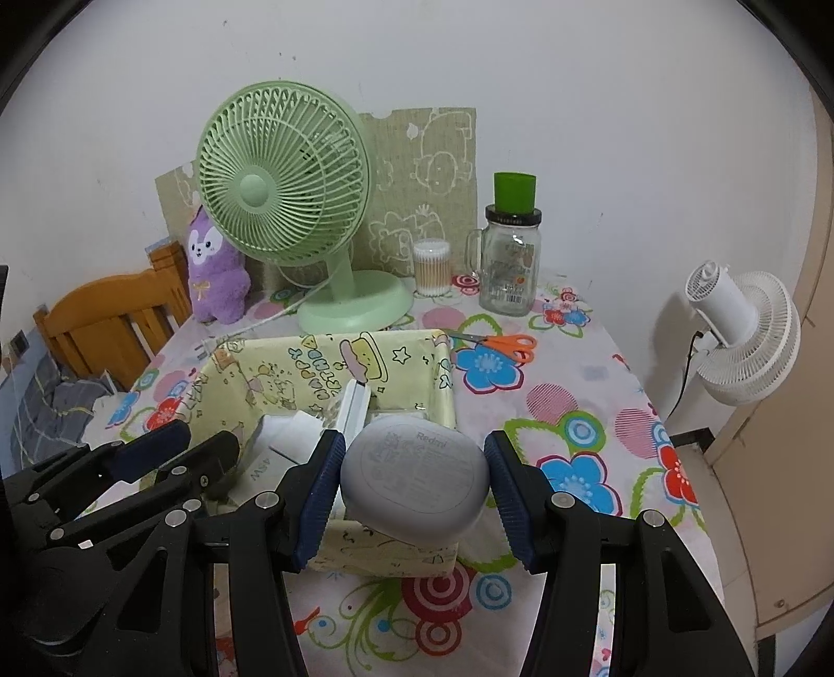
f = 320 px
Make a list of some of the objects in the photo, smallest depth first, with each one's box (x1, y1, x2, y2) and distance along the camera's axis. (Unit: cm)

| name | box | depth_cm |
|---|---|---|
| green desk fan | [197, 80, 412, 333] | 23.7 |
| orange scissors | [446, 331, 537, 364] | 36.6 |
| glass mason jar mug | [466, 205, 541, 317] | 37.1 |
| purple plush toy | [187, 207, 251, 324] | 43.7 |
| cotton swab container | [412, 239, 451, 297] | 43.9 |

